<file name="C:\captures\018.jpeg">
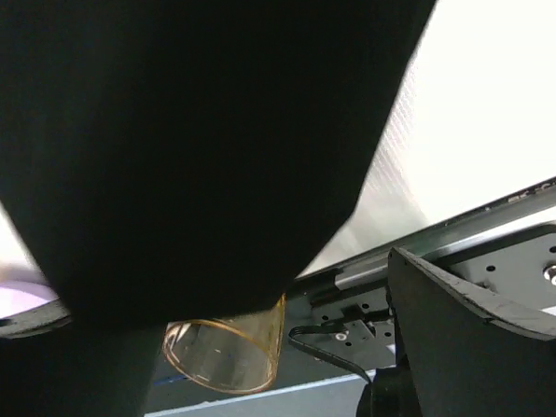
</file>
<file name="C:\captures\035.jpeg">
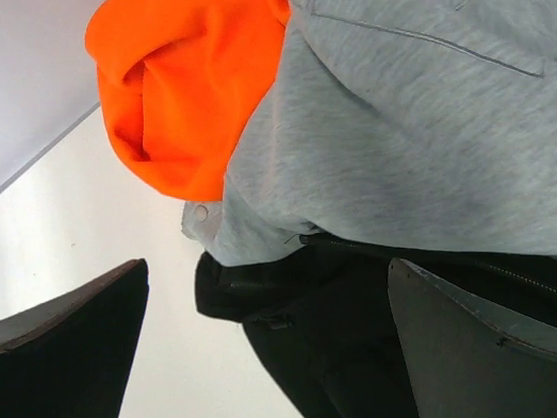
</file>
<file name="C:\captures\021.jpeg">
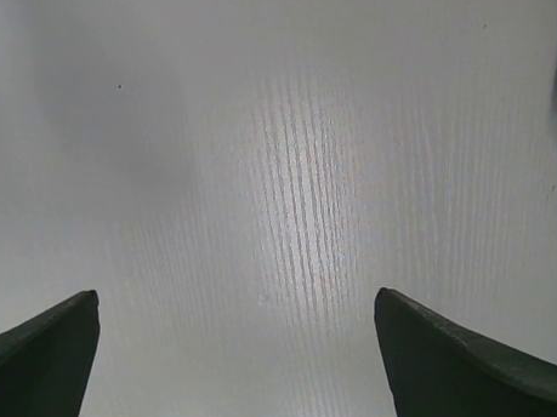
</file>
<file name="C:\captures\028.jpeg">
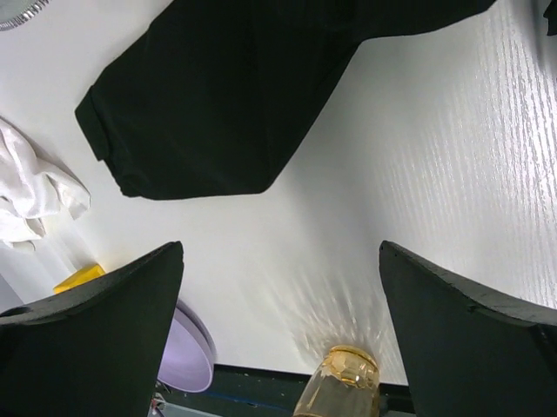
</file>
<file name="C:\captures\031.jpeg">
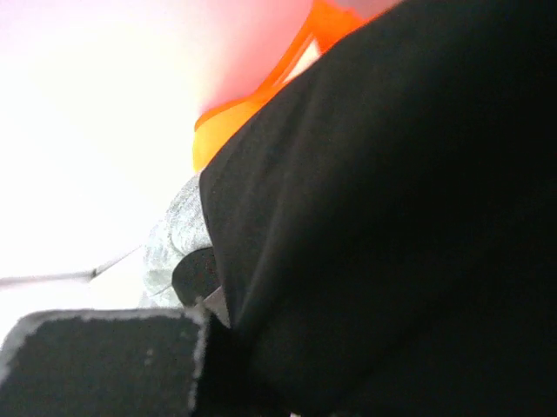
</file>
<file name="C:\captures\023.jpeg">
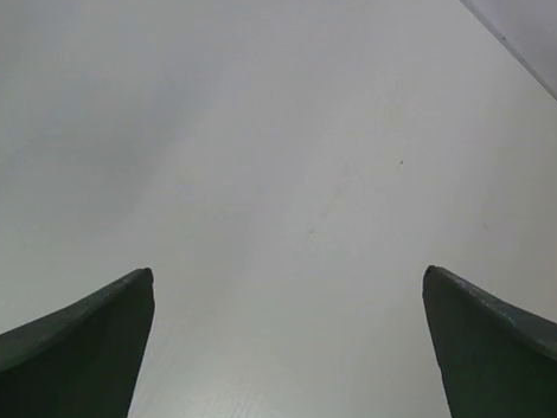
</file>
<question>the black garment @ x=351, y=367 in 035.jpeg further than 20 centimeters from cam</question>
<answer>Yes</answer>
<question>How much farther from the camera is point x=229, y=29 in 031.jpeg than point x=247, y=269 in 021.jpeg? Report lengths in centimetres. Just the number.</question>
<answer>6.7</answer>
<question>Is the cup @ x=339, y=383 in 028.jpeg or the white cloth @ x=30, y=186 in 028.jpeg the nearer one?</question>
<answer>cup</answer>
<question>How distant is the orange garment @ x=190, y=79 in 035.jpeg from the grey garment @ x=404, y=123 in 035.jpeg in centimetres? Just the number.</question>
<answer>23.5</answer>
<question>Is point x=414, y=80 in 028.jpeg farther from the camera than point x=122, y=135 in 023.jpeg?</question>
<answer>No</answer>
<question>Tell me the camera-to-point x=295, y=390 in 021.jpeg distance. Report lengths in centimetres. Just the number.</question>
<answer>28.1</answer>
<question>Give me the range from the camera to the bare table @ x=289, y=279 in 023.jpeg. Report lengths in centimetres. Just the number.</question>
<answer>32.0</answer>
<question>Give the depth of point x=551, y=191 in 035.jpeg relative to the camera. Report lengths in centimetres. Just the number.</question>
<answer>15.2</answer>
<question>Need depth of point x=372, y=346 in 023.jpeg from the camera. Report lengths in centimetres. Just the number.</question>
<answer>34.0</answer>
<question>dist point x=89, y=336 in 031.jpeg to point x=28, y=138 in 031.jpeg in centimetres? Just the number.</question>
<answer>44.8</answer>
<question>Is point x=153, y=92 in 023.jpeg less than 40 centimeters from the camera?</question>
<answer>Yes</answer>
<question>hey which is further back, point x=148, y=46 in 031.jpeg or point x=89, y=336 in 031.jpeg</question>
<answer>point x=148, y=46 in 031.jpeg</answer>
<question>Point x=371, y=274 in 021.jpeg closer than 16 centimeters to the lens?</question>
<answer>No</answer>
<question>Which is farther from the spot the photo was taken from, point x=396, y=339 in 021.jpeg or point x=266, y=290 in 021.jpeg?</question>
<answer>point x=266, y=290 in 021.jpeg</answer>
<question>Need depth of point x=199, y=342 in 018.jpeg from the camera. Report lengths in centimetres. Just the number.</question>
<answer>28.2</answer>
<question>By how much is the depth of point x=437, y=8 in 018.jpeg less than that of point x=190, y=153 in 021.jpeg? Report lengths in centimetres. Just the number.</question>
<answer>4.0</answer>
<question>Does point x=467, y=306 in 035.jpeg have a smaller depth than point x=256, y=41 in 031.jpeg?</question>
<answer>Yes</answer>
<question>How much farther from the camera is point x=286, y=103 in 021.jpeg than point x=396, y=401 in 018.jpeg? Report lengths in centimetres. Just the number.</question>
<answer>4.3</answer>
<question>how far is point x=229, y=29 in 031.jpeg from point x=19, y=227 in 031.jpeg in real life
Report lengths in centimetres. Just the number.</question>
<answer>52.4</answer>
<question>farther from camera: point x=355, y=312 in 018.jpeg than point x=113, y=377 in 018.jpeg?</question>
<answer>Yes</answer>
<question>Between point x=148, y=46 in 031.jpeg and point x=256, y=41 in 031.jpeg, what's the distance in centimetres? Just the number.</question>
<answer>10.3</answer>
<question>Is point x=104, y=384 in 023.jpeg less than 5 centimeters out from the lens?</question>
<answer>No</answer>
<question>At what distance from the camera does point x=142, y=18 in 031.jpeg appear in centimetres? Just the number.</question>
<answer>28.2</answer>
